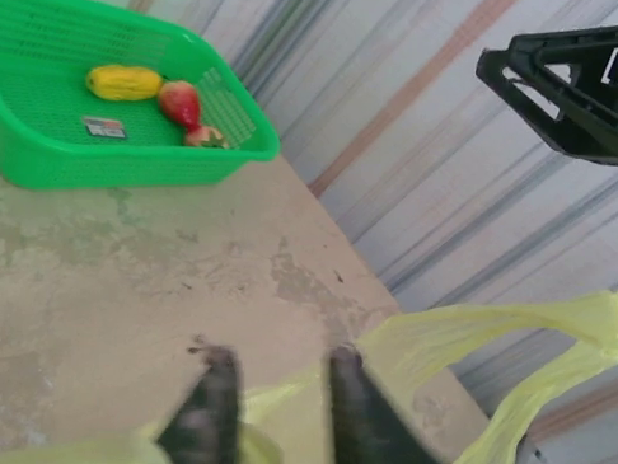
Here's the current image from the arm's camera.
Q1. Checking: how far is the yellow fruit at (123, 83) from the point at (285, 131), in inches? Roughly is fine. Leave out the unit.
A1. 14

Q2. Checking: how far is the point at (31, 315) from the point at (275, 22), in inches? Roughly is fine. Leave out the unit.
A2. 26

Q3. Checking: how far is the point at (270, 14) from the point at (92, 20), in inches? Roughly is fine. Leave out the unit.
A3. 14

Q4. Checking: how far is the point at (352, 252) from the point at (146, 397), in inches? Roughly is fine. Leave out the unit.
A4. 18

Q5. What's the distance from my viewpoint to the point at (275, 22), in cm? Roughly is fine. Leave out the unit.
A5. 87

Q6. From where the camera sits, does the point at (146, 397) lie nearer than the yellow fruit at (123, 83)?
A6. Yes

